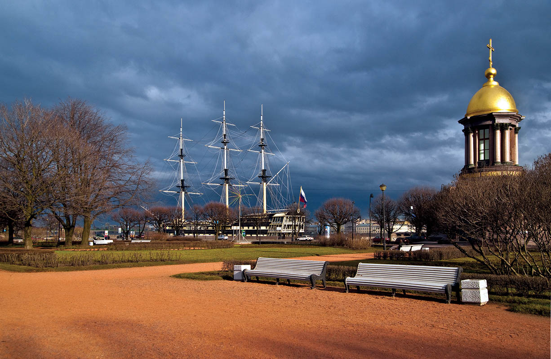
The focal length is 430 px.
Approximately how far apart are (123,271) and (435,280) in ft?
42.9

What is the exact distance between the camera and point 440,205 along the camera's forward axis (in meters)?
19.5

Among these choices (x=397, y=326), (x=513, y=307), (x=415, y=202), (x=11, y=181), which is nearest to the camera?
(x=397, y=326)

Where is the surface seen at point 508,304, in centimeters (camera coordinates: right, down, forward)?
(543, 292, 995)

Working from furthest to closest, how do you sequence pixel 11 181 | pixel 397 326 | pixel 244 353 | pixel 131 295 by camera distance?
pixel 11 181 → pixel 131 295 → pixel 397 326 → pixel 244 353

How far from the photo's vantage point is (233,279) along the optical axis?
15.0 metres

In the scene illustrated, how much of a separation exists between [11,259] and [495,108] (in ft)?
159

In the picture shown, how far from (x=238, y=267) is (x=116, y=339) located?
7587mm

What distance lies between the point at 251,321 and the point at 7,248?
2833 centimetres

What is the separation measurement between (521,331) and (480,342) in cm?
127

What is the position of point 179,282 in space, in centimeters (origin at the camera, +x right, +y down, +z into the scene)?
(-321, 345, 1420)

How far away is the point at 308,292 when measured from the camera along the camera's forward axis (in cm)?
1191

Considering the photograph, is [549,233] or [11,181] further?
[11,181]

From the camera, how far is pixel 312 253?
30.8 m

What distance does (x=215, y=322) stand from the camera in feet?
27.3

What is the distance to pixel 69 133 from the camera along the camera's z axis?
32656 mm

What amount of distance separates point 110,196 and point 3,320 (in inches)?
1136

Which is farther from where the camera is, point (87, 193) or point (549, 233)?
point (87, 193)

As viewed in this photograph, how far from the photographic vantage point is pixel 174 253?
28984 mm

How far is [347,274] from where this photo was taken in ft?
44.8

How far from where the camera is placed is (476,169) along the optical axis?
42.9 metres

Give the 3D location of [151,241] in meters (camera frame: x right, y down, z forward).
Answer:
(-13.33, 6.68, 45.81)

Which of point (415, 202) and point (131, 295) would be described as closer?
point (131, 295)
